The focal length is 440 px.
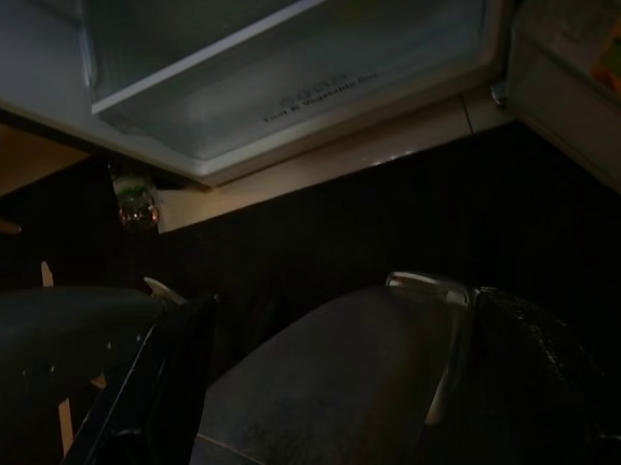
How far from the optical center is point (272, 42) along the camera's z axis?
0.436 metres

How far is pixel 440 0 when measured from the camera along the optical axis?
44.9 cm

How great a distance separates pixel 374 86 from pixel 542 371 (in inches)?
21.78

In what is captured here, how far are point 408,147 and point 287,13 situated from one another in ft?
1.041

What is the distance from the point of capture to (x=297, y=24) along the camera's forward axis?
1.366ft

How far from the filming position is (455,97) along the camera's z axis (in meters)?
0.643

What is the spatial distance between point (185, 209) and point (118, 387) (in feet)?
2.487

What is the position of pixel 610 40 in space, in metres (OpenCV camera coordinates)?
(0.225, -0.144, 0.329)

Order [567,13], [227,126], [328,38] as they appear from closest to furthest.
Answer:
[567,13] → [328,38] → [227,126]

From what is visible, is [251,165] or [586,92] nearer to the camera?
[586,92]

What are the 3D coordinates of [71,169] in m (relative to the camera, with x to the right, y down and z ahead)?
(-0.487, -0.128, 0.890)

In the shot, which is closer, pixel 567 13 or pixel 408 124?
pixel 567 13

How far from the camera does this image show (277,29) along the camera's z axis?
418 mm

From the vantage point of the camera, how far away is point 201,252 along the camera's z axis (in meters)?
0.779

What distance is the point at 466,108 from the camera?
63.7cm

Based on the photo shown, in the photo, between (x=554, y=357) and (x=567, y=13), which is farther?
(x=567, y=13)

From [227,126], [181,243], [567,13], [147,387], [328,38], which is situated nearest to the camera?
[147,387]

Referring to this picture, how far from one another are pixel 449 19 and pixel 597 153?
0.721 ft

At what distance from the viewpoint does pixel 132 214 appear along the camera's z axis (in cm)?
79.2

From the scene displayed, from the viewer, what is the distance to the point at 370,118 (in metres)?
0.632

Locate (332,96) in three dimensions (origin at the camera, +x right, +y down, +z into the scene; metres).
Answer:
(0.029, -0.181, 0.586)

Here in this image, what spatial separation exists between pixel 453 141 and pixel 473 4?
20.6 cm

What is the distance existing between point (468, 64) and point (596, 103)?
0.203 metres
